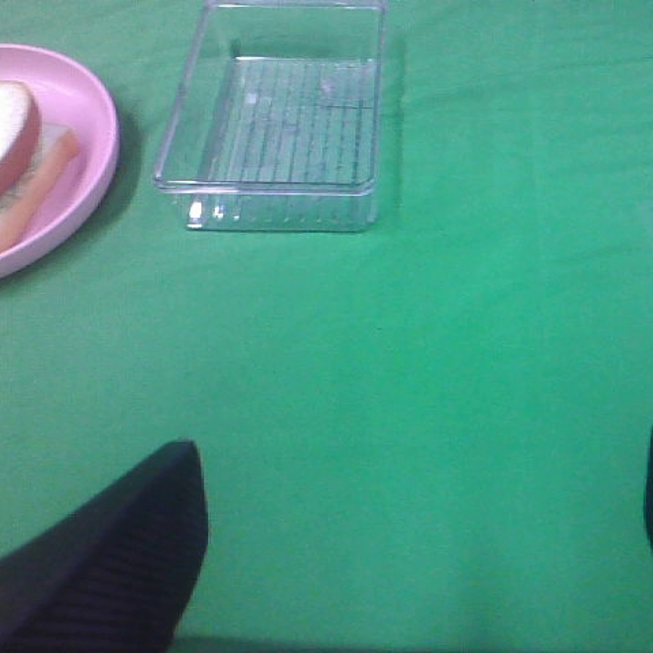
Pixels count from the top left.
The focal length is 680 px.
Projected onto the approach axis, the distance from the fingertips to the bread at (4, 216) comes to 31.1cm.
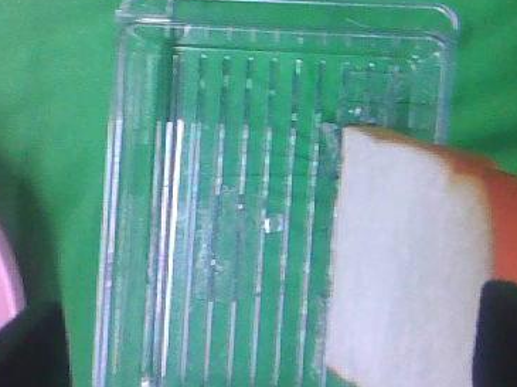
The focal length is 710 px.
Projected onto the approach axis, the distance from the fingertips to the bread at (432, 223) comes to 9.9cm.
